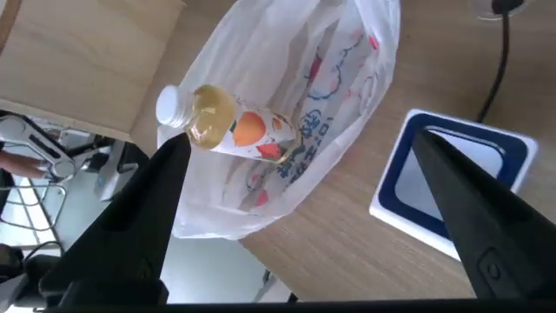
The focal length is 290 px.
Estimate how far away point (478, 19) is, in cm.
30.5
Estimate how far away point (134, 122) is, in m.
0.678
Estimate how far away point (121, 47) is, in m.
0.597
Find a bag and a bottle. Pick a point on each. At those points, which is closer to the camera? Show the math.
Bag: pixel (296, 55), depth: about 40.6 cm
Bottle: pixel (232, 129), depth: about 29.4 cm
Compare the depths: 29.4 < 40.6
Answer: bottle
